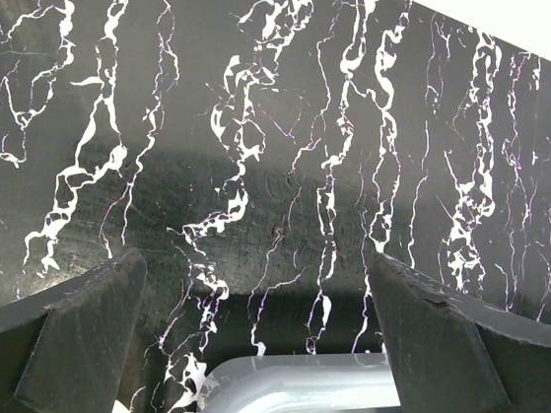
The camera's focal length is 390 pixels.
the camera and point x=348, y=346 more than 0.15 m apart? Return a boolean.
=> true
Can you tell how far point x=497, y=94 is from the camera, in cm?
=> Point x=497, y=94 lies at roughly 45.5 cm from the camera.
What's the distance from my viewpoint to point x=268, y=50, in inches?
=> The camera sees point x=268, y=50 at a depth of 14.1 in.
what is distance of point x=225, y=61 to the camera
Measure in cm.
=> Point x=225, y=61 sits 34.4 cm from the camera.
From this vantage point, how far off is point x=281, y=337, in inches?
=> Point x=281, y=337 has a depth from the camera of 13.3 in.
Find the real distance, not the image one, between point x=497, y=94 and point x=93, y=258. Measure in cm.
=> The real-world distance between point x=497, y=94 and point x=93, y=258 is approximately 46.5 cm.
